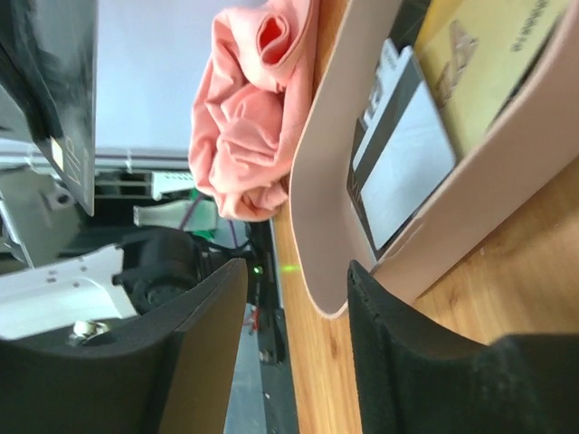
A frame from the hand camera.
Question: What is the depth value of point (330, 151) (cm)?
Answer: ~22.9 cm.

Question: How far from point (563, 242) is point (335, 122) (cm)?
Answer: ~12.6 cm.

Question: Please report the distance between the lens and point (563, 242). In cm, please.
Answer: ~11.7 cm.

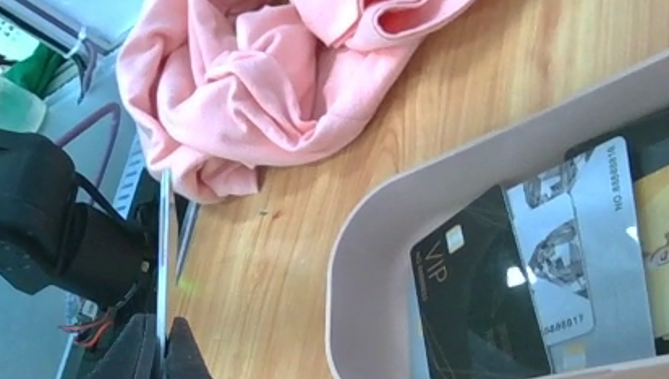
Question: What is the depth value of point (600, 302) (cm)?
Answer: ~24.4 cm.

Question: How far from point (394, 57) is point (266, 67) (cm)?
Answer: ~7.2 cm.

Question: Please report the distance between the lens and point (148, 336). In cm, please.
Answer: ~11.9 cm.

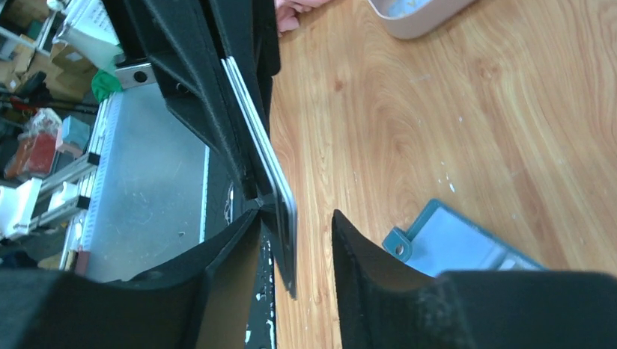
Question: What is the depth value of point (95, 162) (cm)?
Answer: ~73.8 cm.

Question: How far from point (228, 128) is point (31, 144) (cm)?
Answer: ~375.9 cm.

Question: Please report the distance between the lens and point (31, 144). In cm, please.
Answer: ~289.8 cm.

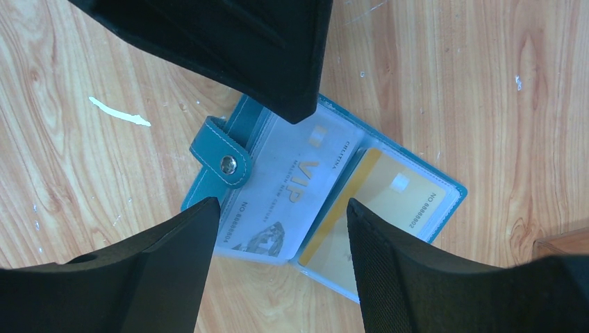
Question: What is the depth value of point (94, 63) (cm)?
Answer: ~15.8 cm.

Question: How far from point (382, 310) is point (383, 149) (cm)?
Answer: ~10.5 cm.

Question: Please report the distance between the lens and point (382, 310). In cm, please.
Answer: ~8.7 cm.

